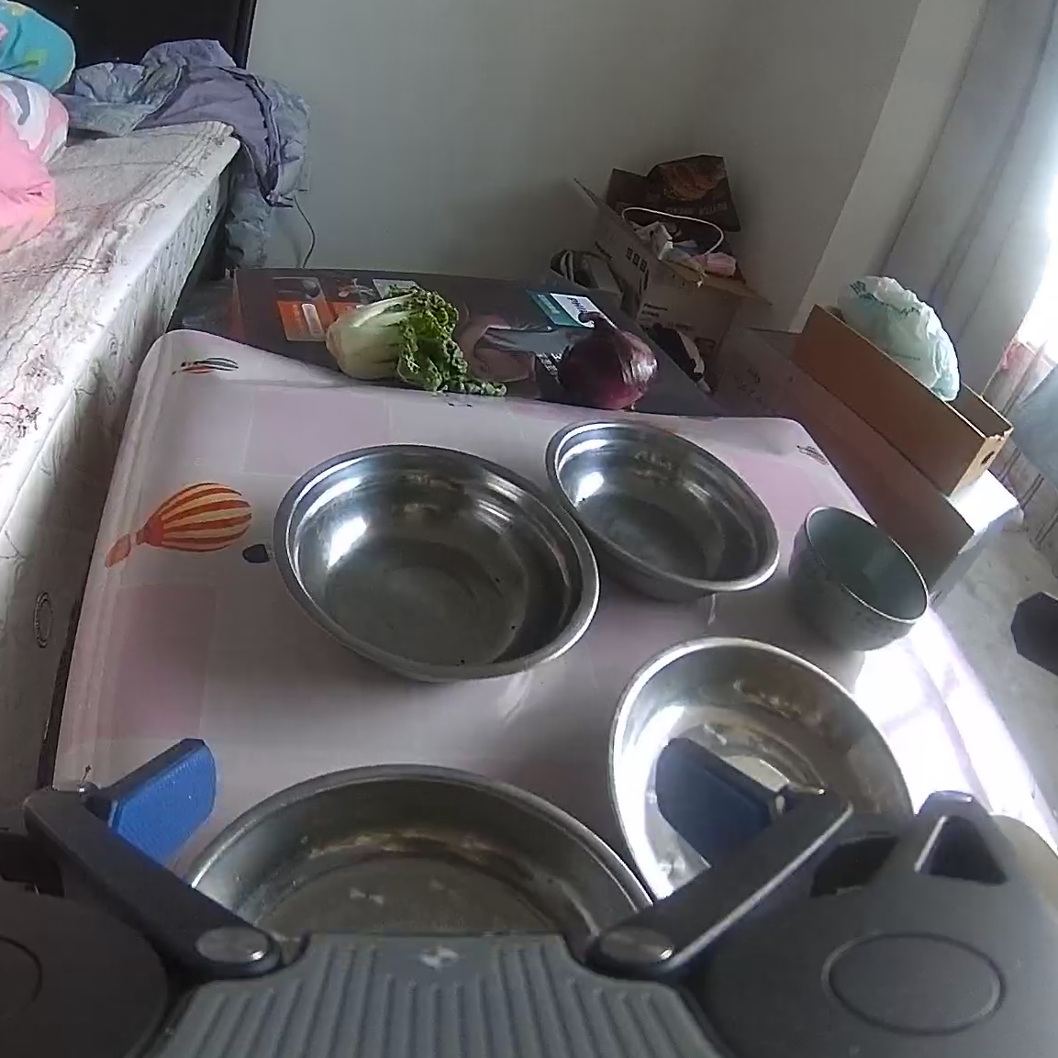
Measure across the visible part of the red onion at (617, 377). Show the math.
Real size ≈ 8.5 cm
Endpoints: (571, 347), (642, 394)
Size in pixels = √((642 - 571)² + (394 - 347)²) = 85 px
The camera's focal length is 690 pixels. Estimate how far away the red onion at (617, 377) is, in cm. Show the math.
Distance from the camera = focal length × real size / size in pixels = 690 × 8.5 / 85 = 69.0 cm
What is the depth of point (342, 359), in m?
0.613
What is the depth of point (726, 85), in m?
1.424
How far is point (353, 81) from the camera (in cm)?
139.7
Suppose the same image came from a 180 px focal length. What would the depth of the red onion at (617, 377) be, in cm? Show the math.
Distance from the camera = focal length × real size / size in pixels = 180 × 8.5 / 85 = 18.0 cm
